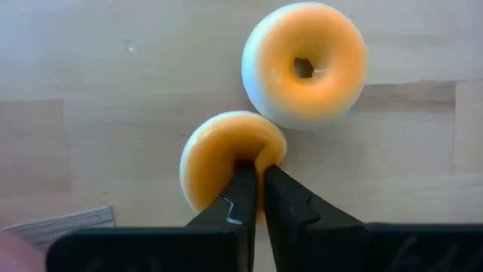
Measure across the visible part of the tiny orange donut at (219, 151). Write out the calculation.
Actual span ≈ 4.2 cm
Edge pixels: (180, 162), (281, 160)
Apparent span = sqrt((281 - 180)^2 + (162 - 160)^2) = 101 px
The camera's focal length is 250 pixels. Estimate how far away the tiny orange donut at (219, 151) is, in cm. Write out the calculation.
Depth = focal length * actual span / apparent span = 250 * 4.2 / 101 = 10.4 cm
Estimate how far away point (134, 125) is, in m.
0.111
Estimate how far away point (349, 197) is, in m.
0.115
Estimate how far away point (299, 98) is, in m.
0.091
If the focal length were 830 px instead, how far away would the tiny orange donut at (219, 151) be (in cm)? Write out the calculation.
Depth = focal length * actual span / apparent span = 830 * 4.2 / 101 = 34.5 cm
